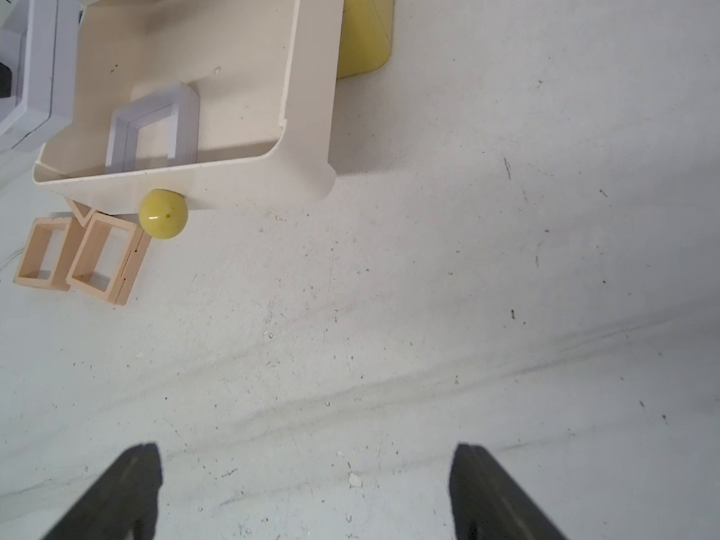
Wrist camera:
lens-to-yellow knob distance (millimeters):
260
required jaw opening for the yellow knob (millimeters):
28
